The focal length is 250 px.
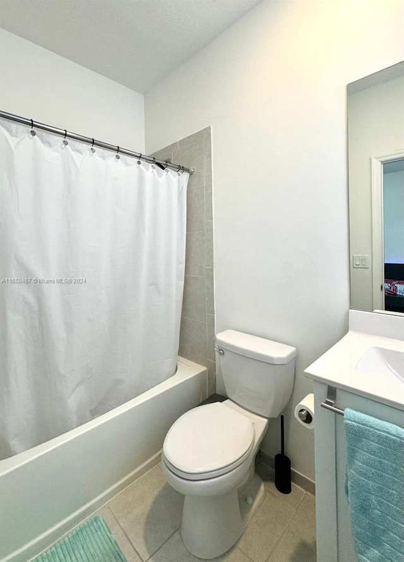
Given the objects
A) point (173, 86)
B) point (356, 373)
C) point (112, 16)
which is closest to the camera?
point (356, 373)

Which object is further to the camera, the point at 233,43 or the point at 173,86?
the point at 173,86

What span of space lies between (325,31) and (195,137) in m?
0.83

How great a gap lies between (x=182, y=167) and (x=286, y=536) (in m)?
2.02

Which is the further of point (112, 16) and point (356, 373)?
point (112, 16)

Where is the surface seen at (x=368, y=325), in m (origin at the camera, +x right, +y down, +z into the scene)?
(0.70, 0.19, 1.07)

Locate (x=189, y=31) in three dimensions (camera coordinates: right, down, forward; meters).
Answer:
(-0.07, -1.44, 1.46)

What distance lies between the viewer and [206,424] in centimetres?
120

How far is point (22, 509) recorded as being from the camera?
102 cm

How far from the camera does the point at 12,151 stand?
111 cm

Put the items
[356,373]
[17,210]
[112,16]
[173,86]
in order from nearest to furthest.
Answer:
[356,373] < [17,210] < [112,16] < [173,86]

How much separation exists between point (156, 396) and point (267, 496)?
0.75 m

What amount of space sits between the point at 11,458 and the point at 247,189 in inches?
65.3

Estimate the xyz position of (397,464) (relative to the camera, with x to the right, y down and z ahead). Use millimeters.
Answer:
(465, 436, 603)

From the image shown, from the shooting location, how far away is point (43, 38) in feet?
4.88

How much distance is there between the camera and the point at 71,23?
1391 mm

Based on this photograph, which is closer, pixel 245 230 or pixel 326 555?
pixel 326 555

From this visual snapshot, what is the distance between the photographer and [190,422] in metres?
1.21

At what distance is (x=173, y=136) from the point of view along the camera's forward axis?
183 cm

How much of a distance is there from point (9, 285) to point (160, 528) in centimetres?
129

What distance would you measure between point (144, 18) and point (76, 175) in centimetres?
95

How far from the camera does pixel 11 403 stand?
1.18m

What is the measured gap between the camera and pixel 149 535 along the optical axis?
112 cm
